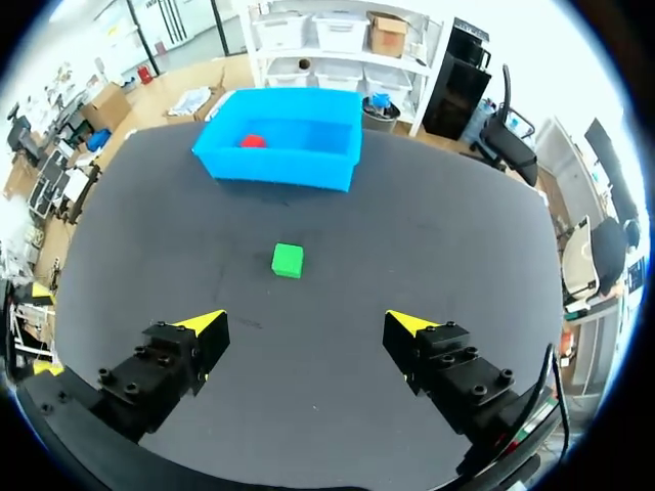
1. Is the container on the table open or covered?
It is open at the top.
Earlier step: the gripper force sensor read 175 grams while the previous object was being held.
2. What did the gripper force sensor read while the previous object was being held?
175 grams
3. How far into the scene is the surface at x=331, y=195, counting from the camera, in mm?
292 millimetres
4. Please tell me the depth of the blue box at x=281, y=169 as seen from the camera. [mm]
269 millimetres
5. Which is closer to the camera if you compare the surface at x=211, y=349 and the surface at x=174, y=281?
The surface at x=211, y=349
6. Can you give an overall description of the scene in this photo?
Two black gripper fingers with yellow tips reach over a dark grey tabletop holding a small green block and a blue bin. Around the table is a cluttered workspace with a white shelving unit, an office chair and cardboard boxes.
7. Tell me if the surface at x=411, y=256 is farther away than the surface at x=381, y=332. Write 1 for yes and 0 for no.
1
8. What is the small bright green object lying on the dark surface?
A green block
